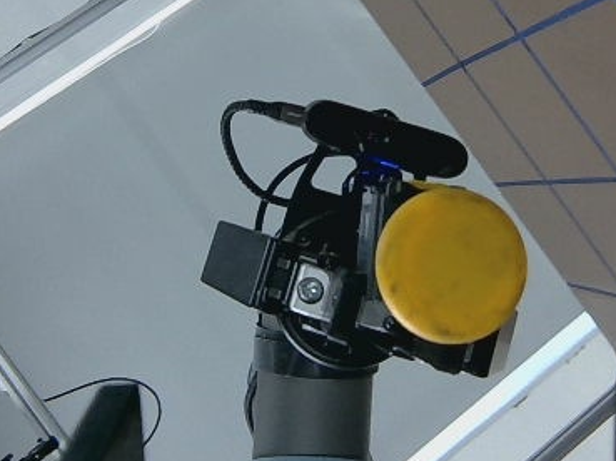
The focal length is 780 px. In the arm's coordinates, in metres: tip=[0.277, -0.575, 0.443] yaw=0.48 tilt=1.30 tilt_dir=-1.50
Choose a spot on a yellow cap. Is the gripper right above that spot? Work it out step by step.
Yellow cap: pixel (449, 246)
Where the gripper would land: right of the image
Offset right in the image ≈ -0.017 m
Offset up in the image ≈ -0.028 m
Image right, in the arm's axes = (cos(yaw), sin(yaw)) = (cos(0.48), sin(0.48)) = (0.887, 0.462)
Image up, in the arm's axes = (-sin(yaw), cos(yaw)) = (-0.462, 0.887)
Move = offset right × image right + offset up × image up = -0.017 × (0.887, 0.462) + (-0.028) × (-0.462, 0.887) = (-0.002, -0.033) m
Goal = tip + move = (0.277, -0.575) + (-0.002, -0.033) = (0.275, -0.608) m
Distance to move = √((-0.002)² + (-0.033)²) = 0.033 m
Lined up (within 0.02 m)? 0.033 ≥ 0.02, so no
